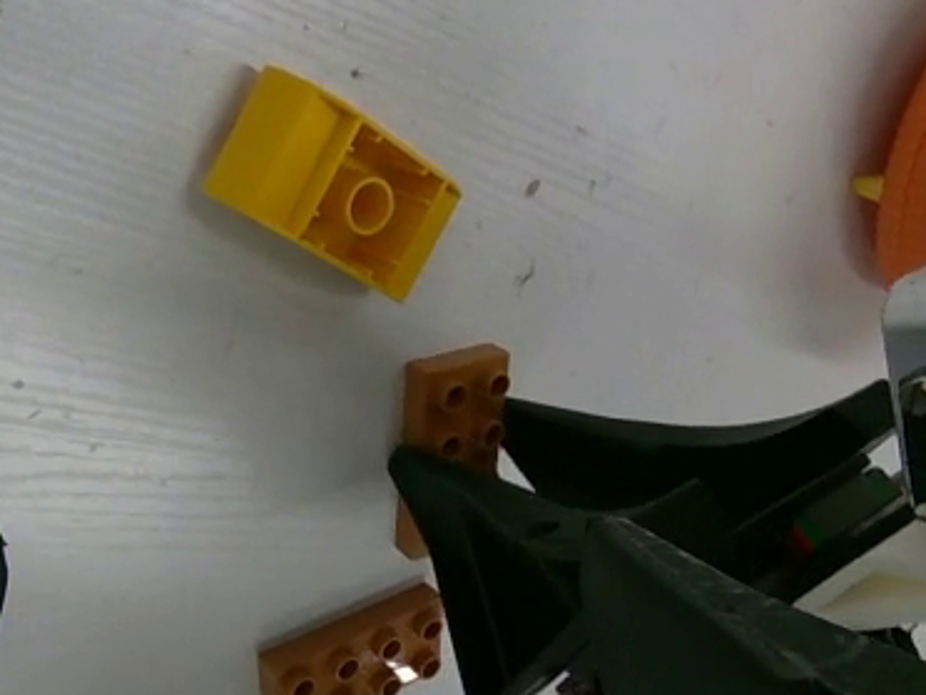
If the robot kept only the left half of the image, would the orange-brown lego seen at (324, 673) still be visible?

yes

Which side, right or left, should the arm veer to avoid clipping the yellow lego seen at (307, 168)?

right

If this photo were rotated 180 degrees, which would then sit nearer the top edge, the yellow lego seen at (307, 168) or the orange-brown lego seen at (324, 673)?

the orange-brown lego

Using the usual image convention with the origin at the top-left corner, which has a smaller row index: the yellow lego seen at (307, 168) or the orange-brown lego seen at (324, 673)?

the yellow lego

